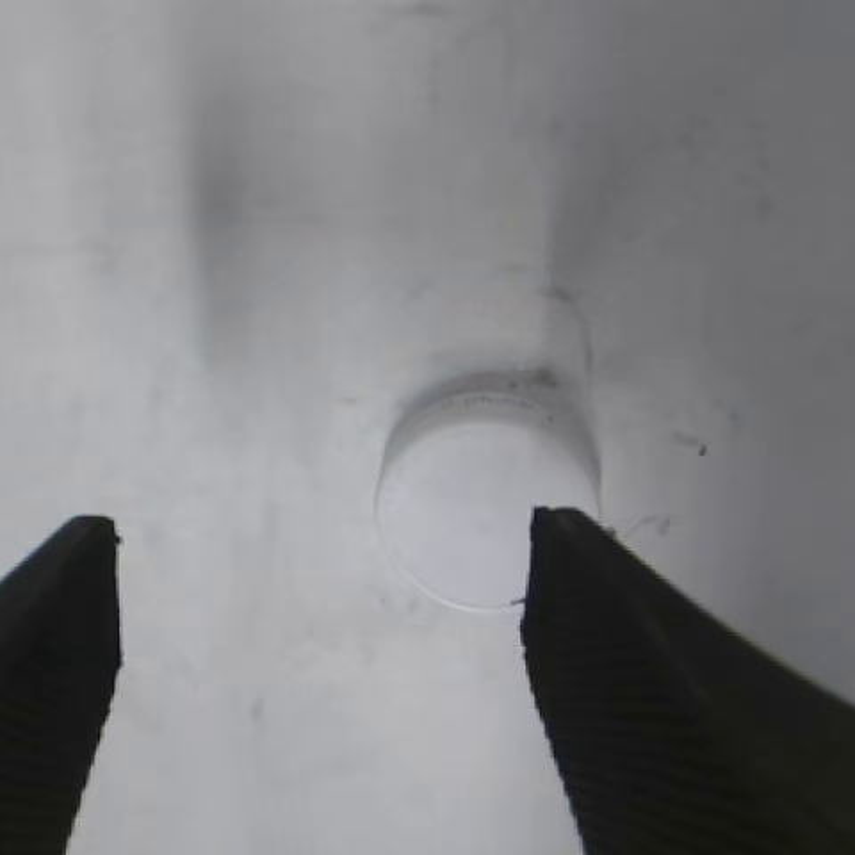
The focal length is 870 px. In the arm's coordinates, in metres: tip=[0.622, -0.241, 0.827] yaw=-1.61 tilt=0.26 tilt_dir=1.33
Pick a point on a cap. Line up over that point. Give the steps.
Cap: at (487, 497)
Going straight down, the gripper lands at: (375, 456)
Error right in the image ≈ 0.020 m
Error up in the image ≈ -0.005 m
Image right, in the arm's axes = (cos(yaw), sin(yaw)) = (cos(-1.61), sin(-1.61)) = (-0.039, -0.999)
Image up, in the arm's axes = (-sin(yaw), cos(yaw)) = (0.999, -0.039)
Move = error right * image right + error up * image up = 0.020 * (-0.039, -0.999) + (-0.005) * (0.999, -0.039) = (-0.006, -0.020) m
Goal = tip + move = (0.622, -0.241) + (-0.006, -0.020) = (0.616, -0.261) m
Distance to move = sqrt((-0.006)^2 + (-0.020)^2) = 0.021 m
Already lined up (within 0.02 m)? 0.021 >= 0.02, so no
